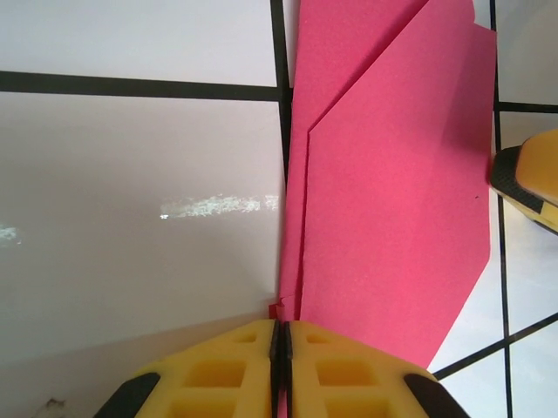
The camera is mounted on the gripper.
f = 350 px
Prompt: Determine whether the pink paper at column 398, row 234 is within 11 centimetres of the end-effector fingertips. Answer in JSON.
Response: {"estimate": true}

